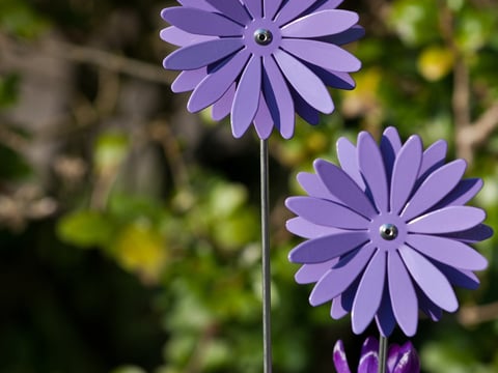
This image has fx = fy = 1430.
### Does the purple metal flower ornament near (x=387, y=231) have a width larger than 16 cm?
no

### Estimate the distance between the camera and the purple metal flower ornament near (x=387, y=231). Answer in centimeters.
67.1 cm

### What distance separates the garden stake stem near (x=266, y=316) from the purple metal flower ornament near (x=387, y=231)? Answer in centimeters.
7.7 cm

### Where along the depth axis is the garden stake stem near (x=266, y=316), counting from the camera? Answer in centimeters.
69.8 cm

